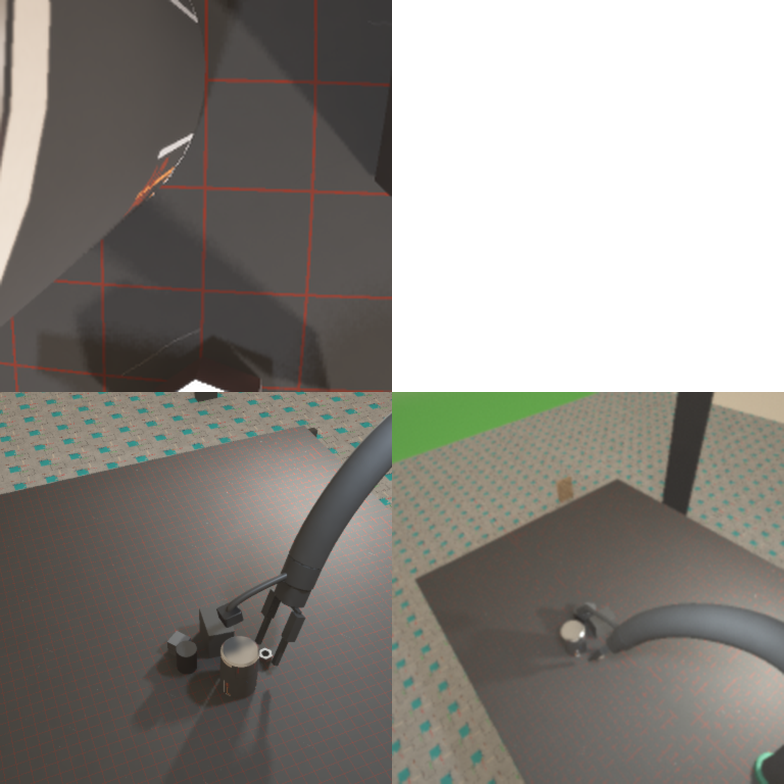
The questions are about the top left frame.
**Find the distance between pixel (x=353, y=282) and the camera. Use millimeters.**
141

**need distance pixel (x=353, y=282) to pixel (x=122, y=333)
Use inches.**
2.2

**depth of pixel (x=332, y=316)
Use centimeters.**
14.3

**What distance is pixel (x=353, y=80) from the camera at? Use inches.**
5.3

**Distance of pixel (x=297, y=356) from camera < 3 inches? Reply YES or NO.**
NO

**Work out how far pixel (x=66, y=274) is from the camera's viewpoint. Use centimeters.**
14.9

